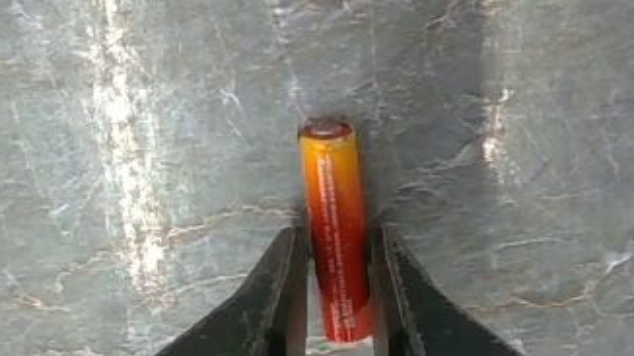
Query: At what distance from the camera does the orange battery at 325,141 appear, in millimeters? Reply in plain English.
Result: The depth of the orange battery at 325,141 is 137 millimeters.
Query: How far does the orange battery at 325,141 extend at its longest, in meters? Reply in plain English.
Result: Taking its longest dimension, the orange battery at 325,141 measures about 0.045 meters.
